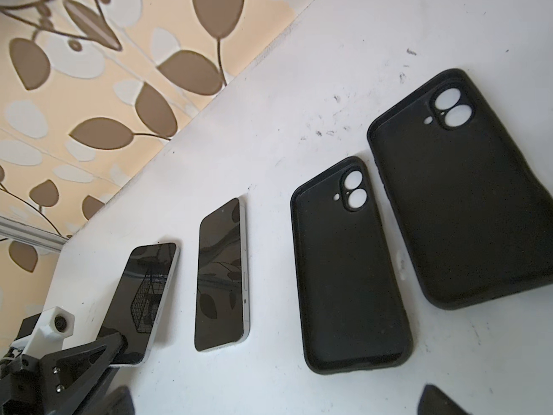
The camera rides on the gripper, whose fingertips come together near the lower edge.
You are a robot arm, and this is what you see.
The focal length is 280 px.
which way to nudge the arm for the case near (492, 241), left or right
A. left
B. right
B
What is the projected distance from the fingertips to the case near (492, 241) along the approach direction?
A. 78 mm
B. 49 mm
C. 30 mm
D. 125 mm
A
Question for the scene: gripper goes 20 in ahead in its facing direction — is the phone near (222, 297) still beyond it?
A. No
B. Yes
A
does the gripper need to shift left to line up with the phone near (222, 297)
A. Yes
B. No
A
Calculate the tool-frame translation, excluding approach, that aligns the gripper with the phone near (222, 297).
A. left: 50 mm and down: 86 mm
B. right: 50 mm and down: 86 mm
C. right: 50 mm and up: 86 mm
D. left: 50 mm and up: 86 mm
A
